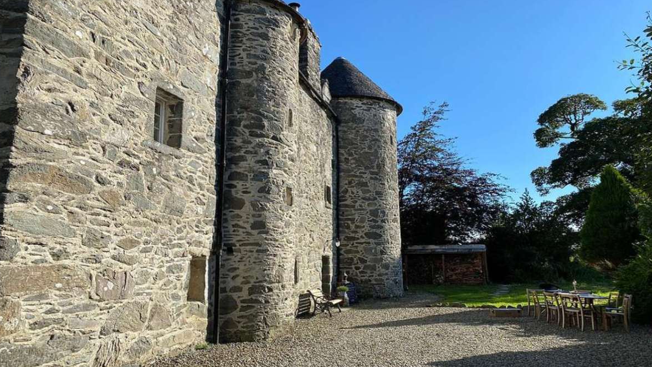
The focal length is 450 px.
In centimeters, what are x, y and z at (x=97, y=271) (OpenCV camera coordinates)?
(-270, 104, 535)

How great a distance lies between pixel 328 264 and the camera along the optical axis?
13.7 meters

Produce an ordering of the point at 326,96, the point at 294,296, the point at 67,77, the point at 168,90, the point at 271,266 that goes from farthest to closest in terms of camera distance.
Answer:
the point at 326,96 → the point at 294,296 → the point at 271,266 → the point at 168,90 → the point at 67,77

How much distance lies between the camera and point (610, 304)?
1071 cm

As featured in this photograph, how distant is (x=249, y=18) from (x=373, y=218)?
27.2ft

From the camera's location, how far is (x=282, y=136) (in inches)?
354

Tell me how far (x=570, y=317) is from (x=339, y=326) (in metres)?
5.39

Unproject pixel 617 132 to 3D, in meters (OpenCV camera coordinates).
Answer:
(15.43, -2.68, 24.02)

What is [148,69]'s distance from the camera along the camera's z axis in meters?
6.47

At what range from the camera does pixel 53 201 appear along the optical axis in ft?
15.7

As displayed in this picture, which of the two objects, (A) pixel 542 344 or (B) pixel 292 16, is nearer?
(A) pixel 542 344

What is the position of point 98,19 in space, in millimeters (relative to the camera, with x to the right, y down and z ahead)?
(-2814, -2023, 5591)

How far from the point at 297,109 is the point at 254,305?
4.70 metres

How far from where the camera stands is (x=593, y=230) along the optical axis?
15.4 metres

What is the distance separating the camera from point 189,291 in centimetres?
740

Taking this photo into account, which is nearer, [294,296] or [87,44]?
[87,44]

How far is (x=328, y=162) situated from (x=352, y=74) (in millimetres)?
4112

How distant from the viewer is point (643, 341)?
793cm

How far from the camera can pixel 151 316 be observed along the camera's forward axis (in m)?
6.27

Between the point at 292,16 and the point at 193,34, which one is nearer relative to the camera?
the point at 193,34

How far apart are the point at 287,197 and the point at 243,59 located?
111 inches

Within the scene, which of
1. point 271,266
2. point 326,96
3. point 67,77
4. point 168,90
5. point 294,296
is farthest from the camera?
point 326,96

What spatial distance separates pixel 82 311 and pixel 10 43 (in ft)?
9.68
